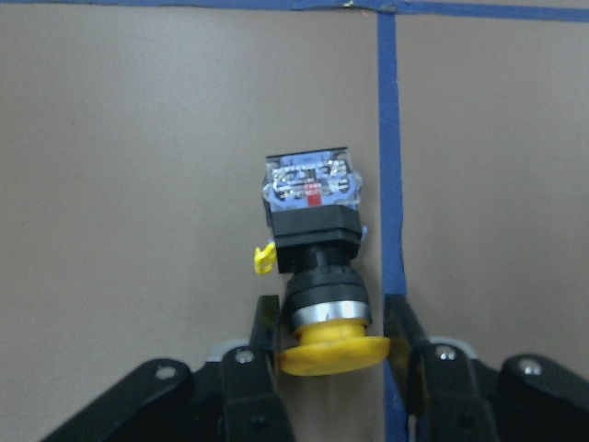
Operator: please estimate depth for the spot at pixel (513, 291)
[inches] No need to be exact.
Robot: 7 in.
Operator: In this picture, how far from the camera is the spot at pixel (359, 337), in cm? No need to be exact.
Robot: 14 cm.
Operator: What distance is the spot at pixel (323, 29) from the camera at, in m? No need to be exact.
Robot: 0.23 m.
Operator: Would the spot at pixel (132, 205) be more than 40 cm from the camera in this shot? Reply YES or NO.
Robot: NO.
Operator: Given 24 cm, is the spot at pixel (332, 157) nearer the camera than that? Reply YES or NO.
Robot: YES.
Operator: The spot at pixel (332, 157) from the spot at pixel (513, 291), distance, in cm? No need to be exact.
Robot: 9 cm.
